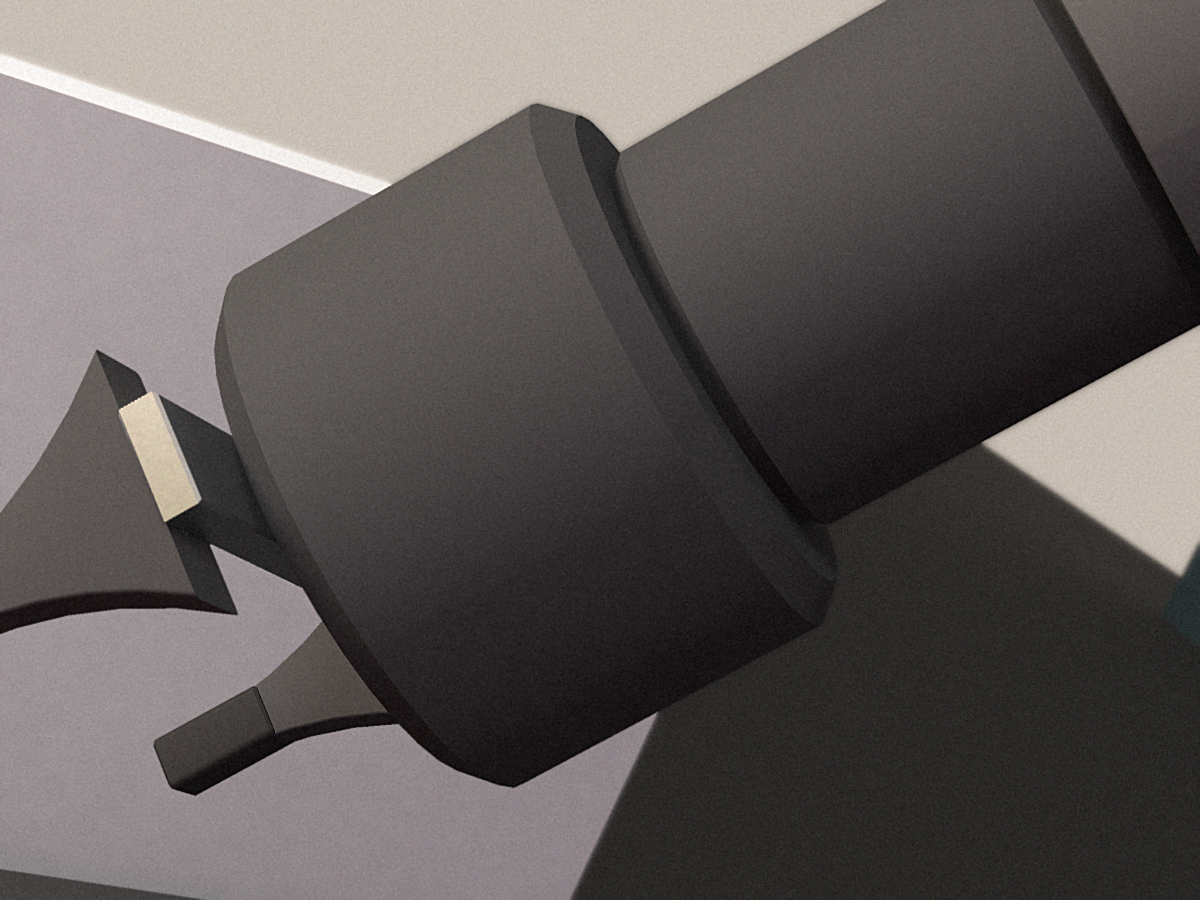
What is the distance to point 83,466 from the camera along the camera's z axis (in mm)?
394

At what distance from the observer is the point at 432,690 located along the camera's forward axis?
0.406 metres

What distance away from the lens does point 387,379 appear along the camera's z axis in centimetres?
40.0

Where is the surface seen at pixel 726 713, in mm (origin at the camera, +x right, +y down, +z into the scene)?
(146, 303, 3503)

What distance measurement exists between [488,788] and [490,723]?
336 millimetres

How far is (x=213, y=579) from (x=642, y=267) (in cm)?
7.1

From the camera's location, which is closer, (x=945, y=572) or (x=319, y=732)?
(x=319, y=732)

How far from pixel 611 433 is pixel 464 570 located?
27mm

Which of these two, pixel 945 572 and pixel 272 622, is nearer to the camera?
pixel 272 622

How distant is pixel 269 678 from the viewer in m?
0.491

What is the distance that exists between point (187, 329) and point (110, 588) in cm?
26.5

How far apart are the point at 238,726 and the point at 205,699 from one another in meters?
0.204

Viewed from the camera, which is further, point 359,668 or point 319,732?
point 319,732

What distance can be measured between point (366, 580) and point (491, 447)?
0.024 m

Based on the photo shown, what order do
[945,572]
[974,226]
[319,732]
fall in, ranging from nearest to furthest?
[974,226] < [319,732] < [945,572]

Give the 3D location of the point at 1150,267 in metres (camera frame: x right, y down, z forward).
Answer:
(0.072, -0.024, 0.399)

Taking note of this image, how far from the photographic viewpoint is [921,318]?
0.399m

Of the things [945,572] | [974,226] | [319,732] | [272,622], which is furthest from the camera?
[945,572]

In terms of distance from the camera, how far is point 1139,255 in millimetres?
398

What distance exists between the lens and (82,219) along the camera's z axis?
2.055ft

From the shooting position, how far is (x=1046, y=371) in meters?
0.409

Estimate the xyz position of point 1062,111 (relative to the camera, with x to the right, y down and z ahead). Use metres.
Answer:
(0.060, -0.044, 0.393)

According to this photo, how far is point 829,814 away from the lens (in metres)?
3.302
